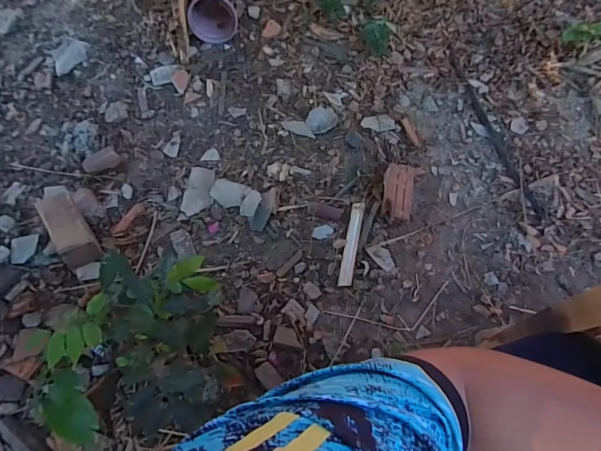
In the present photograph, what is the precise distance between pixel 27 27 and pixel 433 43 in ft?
5.119

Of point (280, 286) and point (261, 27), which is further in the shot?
point (261, 27)

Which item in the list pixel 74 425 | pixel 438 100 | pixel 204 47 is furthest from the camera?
pixel 204 47

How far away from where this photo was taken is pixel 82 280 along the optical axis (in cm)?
123.1

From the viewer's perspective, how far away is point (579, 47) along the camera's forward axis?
140.7 cm

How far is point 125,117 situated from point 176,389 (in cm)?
107.2

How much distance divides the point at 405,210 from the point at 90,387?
0.978m

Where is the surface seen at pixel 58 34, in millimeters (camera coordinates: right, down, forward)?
(-892, -714, 1652)

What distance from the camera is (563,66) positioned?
1.416 m

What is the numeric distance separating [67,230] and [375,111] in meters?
1.031

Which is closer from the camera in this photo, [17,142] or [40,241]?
[40,241]

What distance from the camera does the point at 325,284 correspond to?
1.173 metres

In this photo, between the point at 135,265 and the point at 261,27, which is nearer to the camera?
the point at 135,265

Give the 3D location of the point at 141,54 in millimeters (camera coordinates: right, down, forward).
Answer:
(-578, -637, 1597)

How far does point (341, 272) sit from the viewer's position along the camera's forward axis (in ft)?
3.874

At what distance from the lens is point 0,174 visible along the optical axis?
1.419m

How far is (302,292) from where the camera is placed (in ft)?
3.845

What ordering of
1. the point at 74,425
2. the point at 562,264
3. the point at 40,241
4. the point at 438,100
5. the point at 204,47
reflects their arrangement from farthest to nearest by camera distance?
the point at 204,47 → the point at 438,100 → the point at 40,241 → the point at 562,264 → the point at 74,425

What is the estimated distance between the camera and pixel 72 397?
2.924 ft

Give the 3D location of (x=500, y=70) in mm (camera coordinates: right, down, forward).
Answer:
(768, -591, 1439)

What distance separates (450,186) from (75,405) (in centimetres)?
117.5

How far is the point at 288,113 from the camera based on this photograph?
1.436 metres

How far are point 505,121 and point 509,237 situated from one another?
46.9 cm
